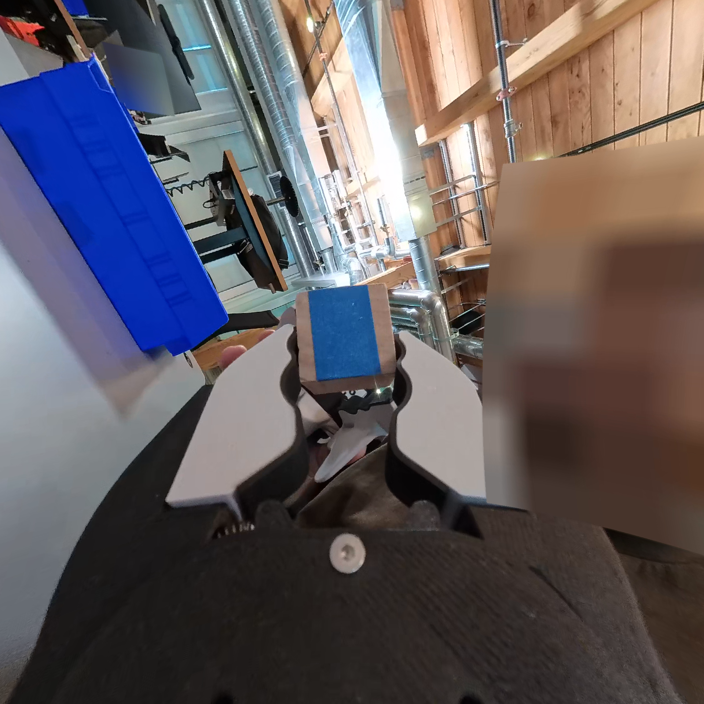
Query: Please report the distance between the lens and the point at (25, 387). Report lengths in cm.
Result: 15.2 centimetres.
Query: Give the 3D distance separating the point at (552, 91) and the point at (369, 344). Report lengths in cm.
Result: 309.1 centimetres.
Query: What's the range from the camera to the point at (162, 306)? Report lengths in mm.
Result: 338 millimetres.
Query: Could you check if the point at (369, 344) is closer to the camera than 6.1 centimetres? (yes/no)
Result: No.
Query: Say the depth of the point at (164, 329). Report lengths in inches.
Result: 13.5 inches.
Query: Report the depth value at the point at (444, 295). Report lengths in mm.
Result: 3593 millimetres.
